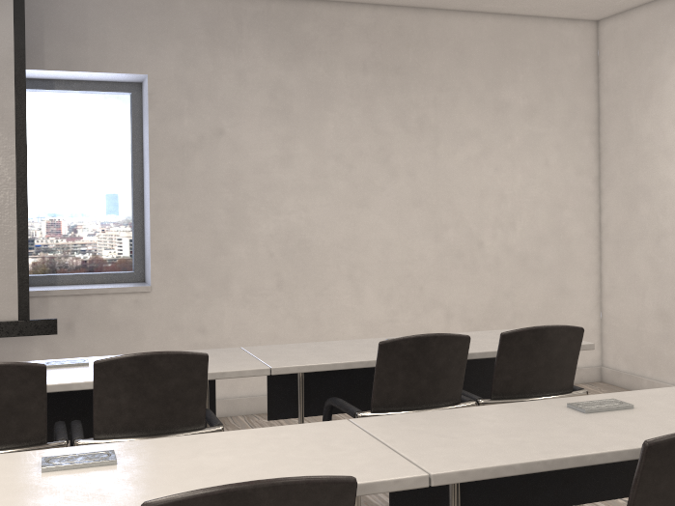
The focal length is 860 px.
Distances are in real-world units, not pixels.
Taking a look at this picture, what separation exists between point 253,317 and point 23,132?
2.00 metres

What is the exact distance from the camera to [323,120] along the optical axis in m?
6.14

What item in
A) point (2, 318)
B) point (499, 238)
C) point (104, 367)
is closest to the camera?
point (104, 367)

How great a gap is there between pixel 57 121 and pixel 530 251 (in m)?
3.67

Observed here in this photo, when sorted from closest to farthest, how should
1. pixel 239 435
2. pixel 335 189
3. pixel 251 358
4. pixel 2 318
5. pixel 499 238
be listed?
pixel 239 435 → pixel 251 358 → pixel 2 318 → pixel 335 189 → pixel 499 238

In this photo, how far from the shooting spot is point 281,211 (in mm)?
6070

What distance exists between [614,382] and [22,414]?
513cm

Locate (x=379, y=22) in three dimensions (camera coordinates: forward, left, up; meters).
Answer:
(6.25, -0.31, 1.70)

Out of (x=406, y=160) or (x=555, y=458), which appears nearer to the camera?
(x=555, y=458)

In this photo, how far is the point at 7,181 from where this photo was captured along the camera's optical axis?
4895 mm

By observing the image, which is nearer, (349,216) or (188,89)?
(188,89)

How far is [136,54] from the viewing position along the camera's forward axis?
571cm

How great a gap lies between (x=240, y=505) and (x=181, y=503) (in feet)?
0.33

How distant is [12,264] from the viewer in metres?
4.93

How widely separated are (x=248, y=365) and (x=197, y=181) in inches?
104

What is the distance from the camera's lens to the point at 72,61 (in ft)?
18.3

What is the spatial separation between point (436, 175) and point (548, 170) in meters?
0.98

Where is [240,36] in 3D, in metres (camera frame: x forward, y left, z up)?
(5.93, 0.67, 1.51)

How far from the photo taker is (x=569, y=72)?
6.78 m

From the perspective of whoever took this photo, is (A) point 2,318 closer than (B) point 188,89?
Yes

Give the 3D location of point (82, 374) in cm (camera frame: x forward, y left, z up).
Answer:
(334, 98, -46)

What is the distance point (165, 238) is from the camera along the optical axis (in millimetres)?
5818

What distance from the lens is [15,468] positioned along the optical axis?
210 centimetres
